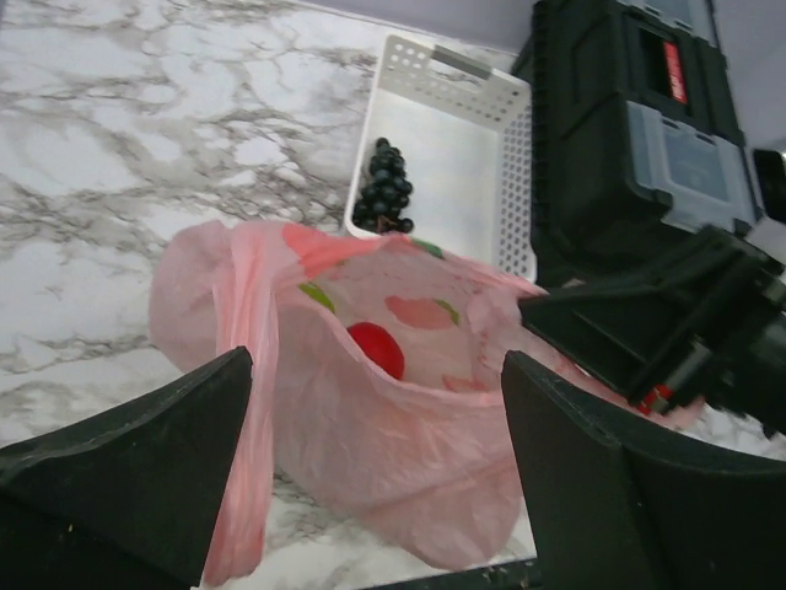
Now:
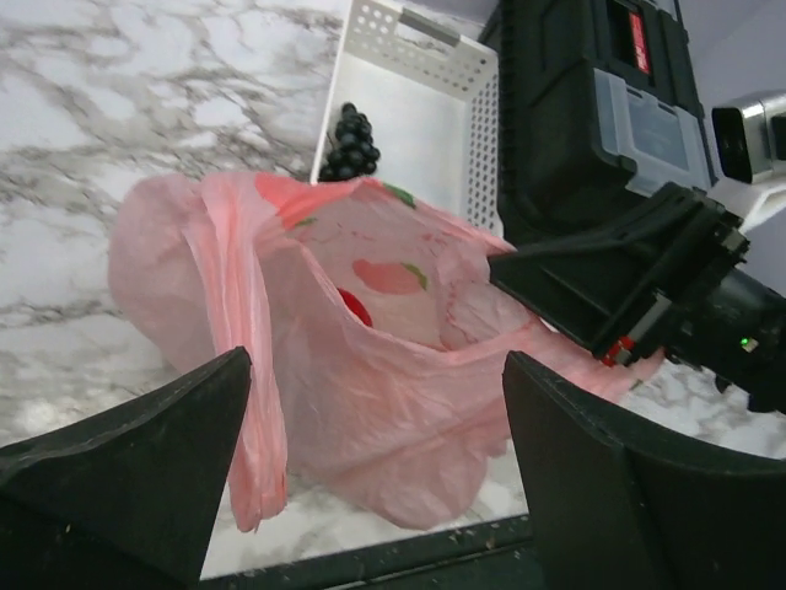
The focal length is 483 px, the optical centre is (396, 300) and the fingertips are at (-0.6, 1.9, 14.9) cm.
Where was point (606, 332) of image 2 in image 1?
[641, 379]
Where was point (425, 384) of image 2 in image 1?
[455, 424]
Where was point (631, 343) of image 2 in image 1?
[668, 392]
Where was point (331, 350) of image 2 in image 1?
[360, 392]
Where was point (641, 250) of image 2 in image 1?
[678, 296]
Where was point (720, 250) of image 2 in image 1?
[761, 299]
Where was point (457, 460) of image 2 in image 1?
[489, 501]
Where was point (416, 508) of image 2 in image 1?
[448, 548]
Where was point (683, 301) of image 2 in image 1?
[723, 350]
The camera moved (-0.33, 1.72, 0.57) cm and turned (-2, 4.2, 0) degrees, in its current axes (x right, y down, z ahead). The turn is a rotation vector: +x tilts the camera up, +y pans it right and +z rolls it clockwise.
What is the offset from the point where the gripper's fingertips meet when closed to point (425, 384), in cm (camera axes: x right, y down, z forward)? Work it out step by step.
Same point in image 1: (455, 424)
Lens distortion: small, but the point shifts too little to triangulate reliably
Depth ≈ 29.6 cm
Right of the camera = (x - centre x) × depth / focal length = (425 - 396) × 29.6 / 483 = 1.8 cm
Down from the camera = (y - centre y) × depth / focal length = (384 - 300) × 29.6 / 483 = 5.1 cm
Offset = (right, down, depth) - fingertips = (1.8, 5.1, 29.6) - (-0.6, 1.9, 14.9) = (2.4, 3.2, 14.7) cm
Would closing now pinch that exact spot? no
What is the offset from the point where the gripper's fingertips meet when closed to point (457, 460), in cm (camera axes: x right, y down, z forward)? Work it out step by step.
Same point in image 1: (489, 501)
Lens distortion: small, but the point shifts too little to triangulate reliably
Depth ≈ 34.5 cm
Right of the camera = (x - centre x) × depth / focal length = (457 - 396) × 34.5 / 483 = 4.4 cm
Down from the camera = (y - centre y) × depth / focal length = (460 - 300) × 34.5 / 483 = 11.4 cm
Offset = (right, down, depth) - fingertips = (4.4, 11.4, 34.5) - (-0.6, 1.9, 14.9) = (5.0, 9.5, 19.6) cm
Would closing now pinch that exact spot? no
